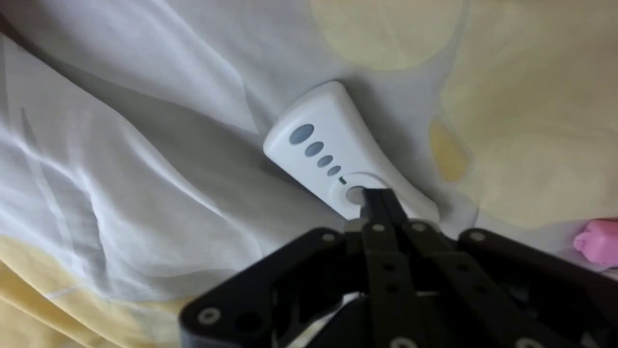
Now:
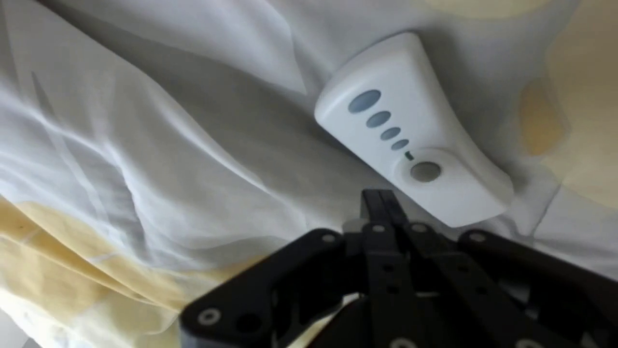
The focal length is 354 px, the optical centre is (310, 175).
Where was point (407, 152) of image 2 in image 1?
[341, 177]
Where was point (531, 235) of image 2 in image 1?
hidden
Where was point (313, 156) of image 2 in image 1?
[264, 186]
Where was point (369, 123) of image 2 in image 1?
[307, 153]
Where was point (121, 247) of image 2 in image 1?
[82, 278]
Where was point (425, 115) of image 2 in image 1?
[351, 145]
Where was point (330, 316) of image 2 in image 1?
on the gripper
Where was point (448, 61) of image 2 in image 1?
[368, 104]
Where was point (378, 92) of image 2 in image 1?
[312, 126]
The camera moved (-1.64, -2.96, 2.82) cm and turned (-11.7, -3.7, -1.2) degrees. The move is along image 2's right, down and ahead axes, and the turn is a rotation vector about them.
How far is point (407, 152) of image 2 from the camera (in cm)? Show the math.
In image 1: (341, 177)
Lens distortion: small
With the camera's turn undone = (341, 177) rotated by (11.7, 3.7, 1.2) degrees = (366, 104)
Disparity in y = 104 - 152 = -48 px
Pixels from centre = 104 - 175 = -71 px
Depth = (focal length · move down - pixels from centre · move ahead) / disparity = (354 · (-2.96) - (-71) · 2.82) / (-48) = (-1047.84 - (-200.22)) / (-48) = -847.62 / (-48) = 17.7 cm
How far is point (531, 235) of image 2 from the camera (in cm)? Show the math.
In image 1: hidden, so can't triangulate
Estimated depth ≈ 24.1 cm
